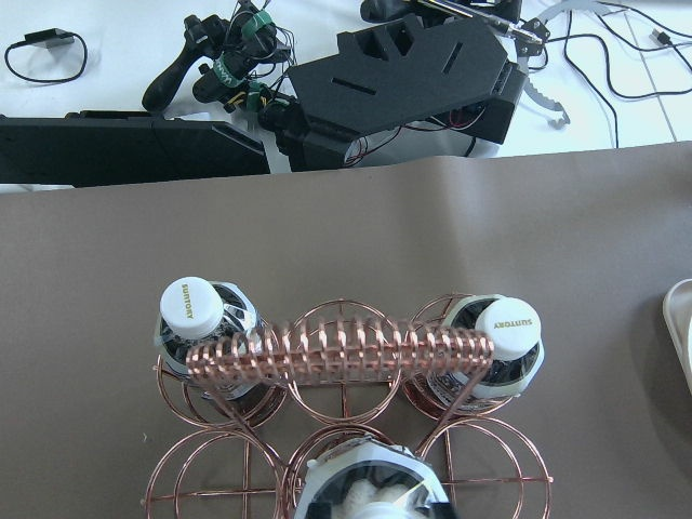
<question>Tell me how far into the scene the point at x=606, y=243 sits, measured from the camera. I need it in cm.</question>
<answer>about 50.9 centimetres</answer>
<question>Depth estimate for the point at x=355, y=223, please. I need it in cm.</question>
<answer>about 51.7 centimetres</answer>
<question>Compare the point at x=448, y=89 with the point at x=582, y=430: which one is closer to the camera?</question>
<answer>the point at x=582, y=430</answer>
